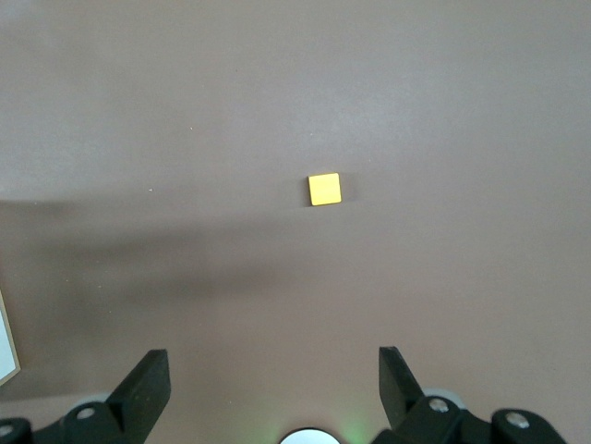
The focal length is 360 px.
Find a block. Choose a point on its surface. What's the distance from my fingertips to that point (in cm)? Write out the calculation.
Where the fingertips would meet: at (274, 353), depth: about 16.4 cm
Block: at (325, 189), depth: about 63.1 cm
Forward = object depth - fingertip depth = 63.1 - 16.4 = 46.7 cm
Right of the fingertips: about 6.0 cm
Down from the fingertips: about -12.0 cm
Distance = sqrt(forward^2 + right^2 + down^2) = sqrt(46.7^2 + 6.0^2 + (-12.0)^2) = 48.6 cm
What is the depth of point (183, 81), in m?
0.631
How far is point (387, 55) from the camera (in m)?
0.620
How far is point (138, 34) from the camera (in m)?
0.618
